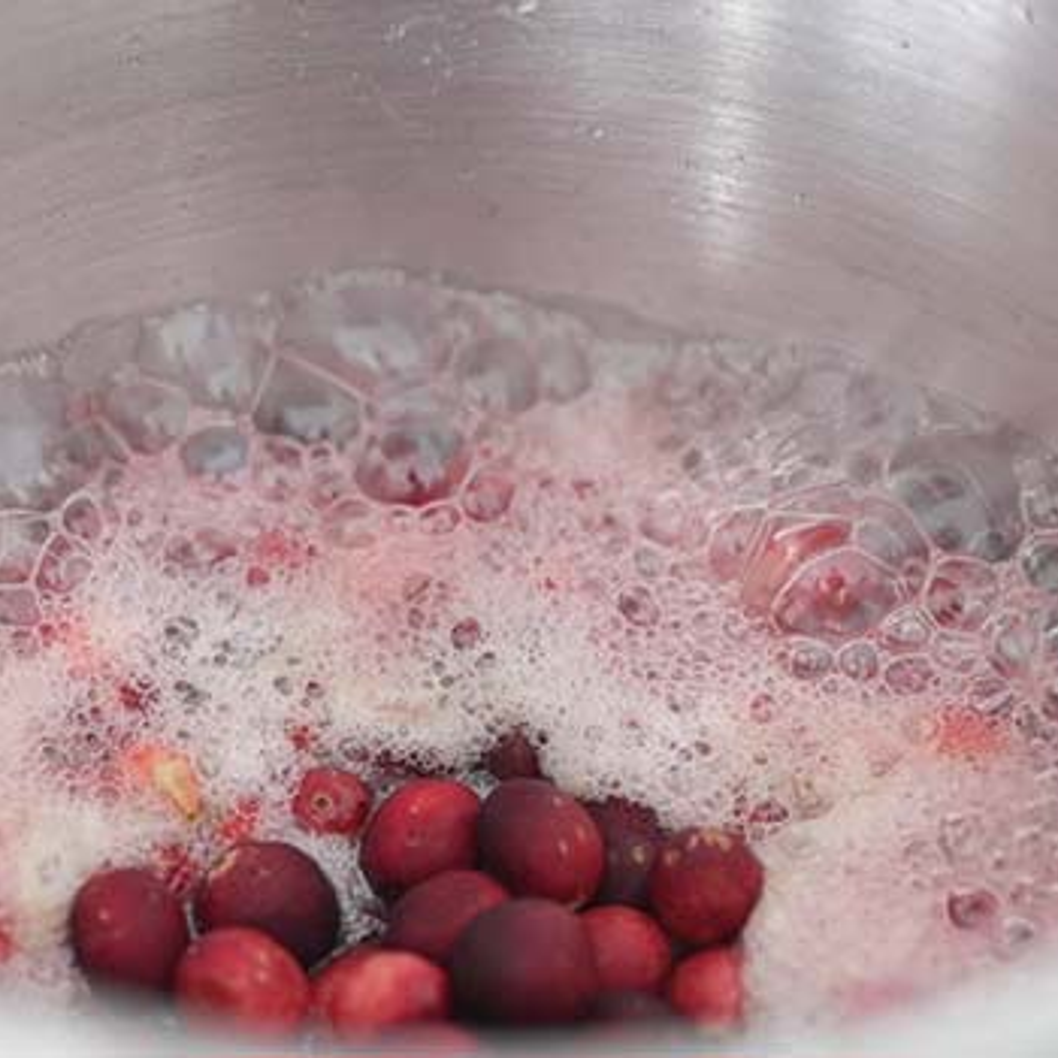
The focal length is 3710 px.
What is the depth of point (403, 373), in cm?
48.3
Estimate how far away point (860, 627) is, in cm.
45.8
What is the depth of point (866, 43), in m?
0.450
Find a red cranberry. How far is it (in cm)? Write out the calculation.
Position in the image: (273, 899)
Endpoints: (207, 875), (340, 923)
Apparent span = sqrt((340 - 207)^2 + (923 - 875)^2) = 141 px
Real span: about 1.6 cm
Distance from the camera = focal length * real span / apparent span = 3710 * 1.6 / 141 = 42.1 cm
